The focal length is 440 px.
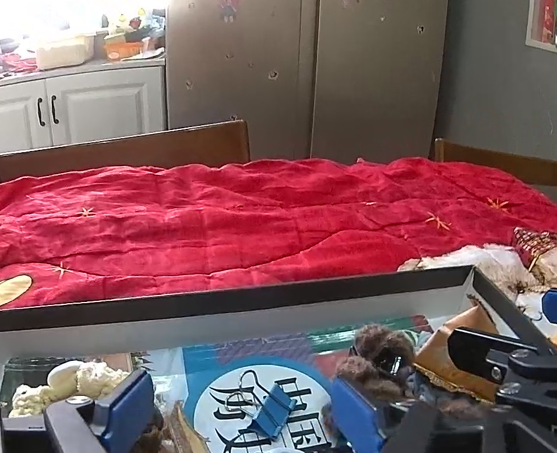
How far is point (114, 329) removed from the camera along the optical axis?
22.3cm

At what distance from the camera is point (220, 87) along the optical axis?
1249 mm

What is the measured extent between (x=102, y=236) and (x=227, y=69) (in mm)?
1001

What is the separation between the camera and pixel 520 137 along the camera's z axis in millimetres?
1141

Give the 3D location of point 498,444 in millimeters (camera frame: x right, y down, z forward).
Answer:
(46, 43, 72)

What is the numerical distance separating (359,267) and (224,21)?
1066mm

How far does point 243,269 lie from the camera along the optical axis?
0.32 metres

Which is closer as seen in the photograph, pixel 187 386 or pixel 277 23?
pixel 187 386

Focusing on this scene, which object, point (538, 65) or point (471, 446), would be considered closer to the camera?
point (471, 446)

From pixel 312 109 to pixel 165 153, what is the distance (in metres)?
0.81

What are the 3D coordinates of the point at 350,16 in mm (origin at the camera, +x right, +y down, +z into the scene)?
(231, -660, 1232)

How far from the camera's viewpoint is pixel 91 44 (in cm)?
157.3

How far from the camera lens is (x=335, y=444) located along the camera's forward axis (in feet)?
0.58

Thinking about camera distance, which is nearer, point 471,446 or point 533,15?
point 471,446

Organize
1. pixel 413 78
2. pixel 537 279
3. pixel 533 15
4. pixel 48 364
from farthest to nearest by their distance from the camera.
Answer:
pixel 413 78 > pixel 533 15 > pixel 537 279 > pixel 48 364

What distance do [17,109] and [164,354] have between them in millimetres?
1600

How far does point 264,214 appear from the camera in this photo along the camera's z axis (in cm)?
39.3

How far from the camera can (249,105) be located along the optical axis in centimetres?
129.2

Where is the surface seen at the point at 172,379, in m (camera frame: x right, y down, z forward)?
(-0.055, 0.080, 0.214)

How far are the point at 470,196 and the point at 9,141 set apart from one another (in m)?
1.63

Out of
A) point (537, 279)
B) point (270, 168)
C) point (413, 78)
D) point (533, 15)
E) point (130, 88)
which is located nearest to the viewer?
point (537, 279)

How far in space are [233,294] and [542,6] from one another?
49.83 inches

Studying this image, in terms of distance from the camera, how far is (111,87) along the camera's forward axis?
148.8cm
